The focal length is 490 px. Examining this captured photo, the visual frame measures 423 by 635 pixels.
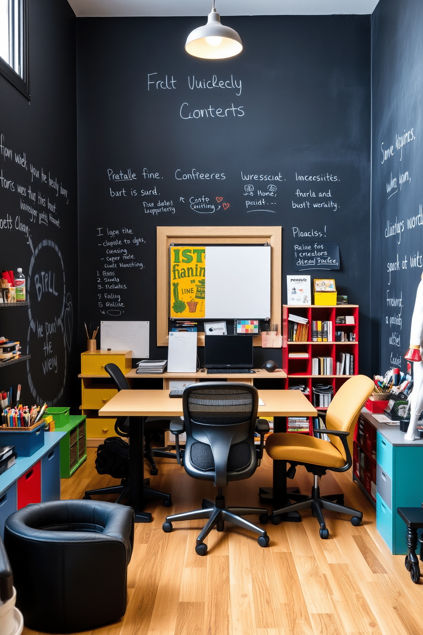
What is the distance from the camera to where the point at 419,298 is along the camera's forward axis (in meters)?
2.83

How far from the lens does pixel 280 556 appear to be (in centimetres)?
279

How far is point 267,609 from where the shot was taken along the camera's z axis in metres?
2.31

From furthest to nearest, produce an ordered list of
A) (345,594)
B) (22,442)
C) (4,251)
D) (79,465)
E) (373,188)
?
(373,188), (79,465), (4,251), (22,442), (345,594)

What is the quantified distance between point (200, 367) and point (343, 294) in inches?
66.8

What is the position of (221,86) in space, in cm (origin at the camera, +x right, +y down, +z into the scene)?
(10, -243, 518)

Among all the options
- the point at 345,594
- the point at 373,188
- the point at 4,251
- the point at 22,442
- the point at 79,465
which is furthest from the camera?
the point at 373,188

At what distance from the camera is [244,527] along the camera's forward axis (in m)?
2.97

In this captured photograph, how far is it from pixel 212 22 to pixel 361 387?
2.53m

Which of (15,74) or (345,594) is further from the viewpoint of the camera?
(15,74)

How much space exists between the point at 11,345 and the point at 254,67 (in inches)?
154

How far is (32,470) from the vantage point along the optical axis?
2.88 metres

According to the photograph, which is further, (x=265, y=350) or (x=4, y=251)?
(x=265, y=350)

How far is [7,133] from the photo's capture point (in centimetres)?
345

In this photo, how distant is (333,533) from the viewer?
307 cm

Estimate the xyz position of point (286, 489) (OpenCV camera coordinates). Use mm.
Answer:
(547, 1250, 3574)

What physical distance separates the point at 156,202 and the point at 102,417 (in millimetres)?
2279

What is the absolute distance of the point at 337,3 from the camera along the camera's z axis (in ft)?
16.2

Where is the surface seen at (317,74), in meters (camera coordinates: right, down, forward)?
(1.11, -2.54, 5.16)

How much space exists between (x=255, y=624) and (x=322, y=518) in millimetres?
1005

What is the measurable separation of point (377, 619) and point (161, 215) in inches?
160

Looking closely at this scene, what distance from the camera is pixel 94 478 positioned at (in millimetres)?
3998

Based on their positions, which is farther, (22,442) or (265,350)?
(265,350)
